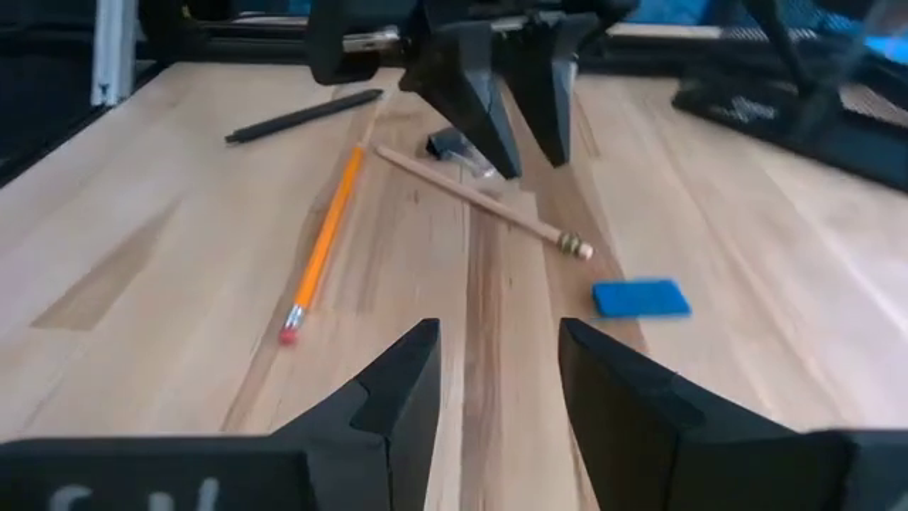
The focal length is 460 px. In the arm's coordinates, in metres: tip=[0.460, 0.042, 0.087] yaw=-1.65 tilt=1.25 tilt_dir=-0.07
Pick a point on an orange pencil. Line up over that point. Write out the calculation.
Orange pencil: at (319, 249)
Where the gripper would land: (495, 503)
Offset right in the image ≈ -0.093 m
Offset up in the image ≈ 0.132 m
Image right, in the arm's axes = (cos(yaw), sin(yaw)) = (cos(-1.65), sin(-1.65)) = (-0.079, -0.997)
Image up, in the arm's axes = (-sin(yaw), cos(yaw)) = (0.997, -0.079)
Move = offset right × image right + offset up × image up = -0.093 × (-0.079, -0.997) + 0.132 × (0.997, -0.079) = (0.139, 0.082) m
Target = tip + move = (0.460, 0.042) + (0.139, 0.082) = (0.599, 0.124) m
Length of the move = √(0.139² + 0.082²) = 0.161 m
Lined up to begin with (within 0.02 m)? 0.161 ≥ 0.02, so no
